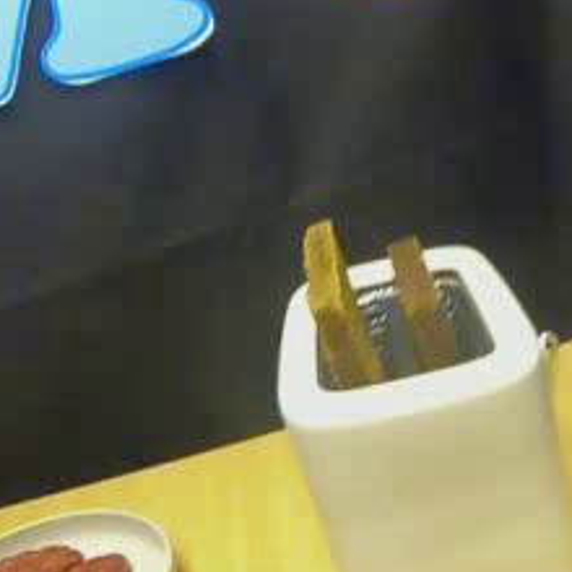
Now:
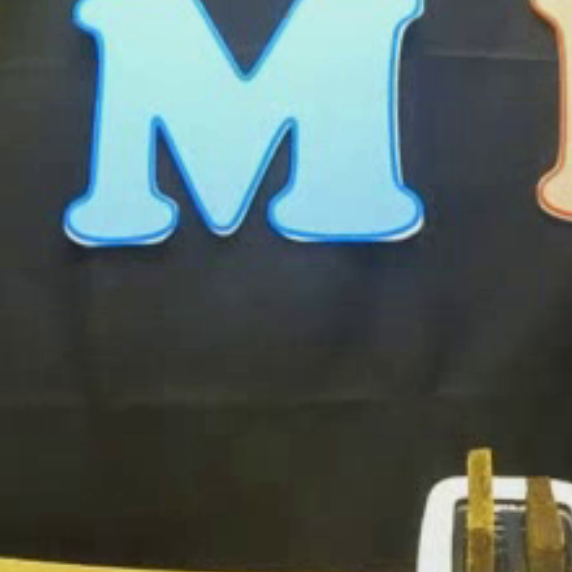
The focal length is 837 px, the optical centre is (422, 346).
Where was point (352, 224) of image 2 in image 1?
[136, 47]
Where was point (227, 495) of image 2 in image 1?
[103, 389]
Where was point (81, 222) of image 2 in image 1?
out of view
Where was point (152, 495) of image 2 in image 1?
[25, 414]
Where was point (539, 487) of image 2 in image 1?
[405, 254]
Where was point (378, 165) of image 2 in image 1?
out of view
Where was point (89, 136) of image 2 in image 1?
out of view
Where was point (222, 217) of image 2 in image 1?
out of view
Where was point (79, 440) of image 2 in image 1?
out of view
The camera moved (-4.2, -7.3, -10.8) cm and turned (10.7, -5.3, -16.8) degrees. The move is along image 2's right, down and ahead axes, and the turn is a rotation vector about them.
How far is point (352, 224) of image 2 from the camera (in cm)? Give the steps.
Same point in image 1: (136, 47)
Lens distortion: too large to triangulate
Estimated depth: about 83.6 cm
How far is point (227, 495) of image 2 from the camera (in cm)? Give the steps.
Same point in image 1: (103, 389)
Lens distortion: too large to triangulate
Estimated depth: about 85.2 cm
